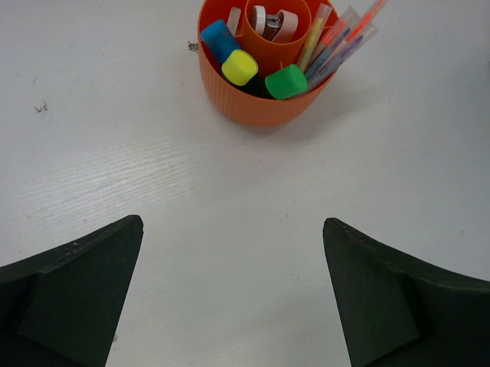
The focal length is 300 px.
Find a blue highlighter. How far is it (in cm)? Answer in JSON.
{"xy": [217, 36], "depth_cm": 27.3}
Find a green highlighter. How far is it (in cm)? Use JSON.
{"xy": [288, 82], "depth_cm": 25.9}
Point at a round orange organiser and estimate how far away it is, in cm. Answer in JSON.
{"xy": [249, 110], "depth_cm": 30.9}
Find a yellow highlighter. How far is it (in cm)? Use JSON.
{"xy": [318, 19], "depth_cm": 28.7}
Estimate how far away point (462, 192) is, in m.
0.393
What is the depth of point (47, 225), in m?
0.326
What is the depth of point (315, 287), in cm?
34.7
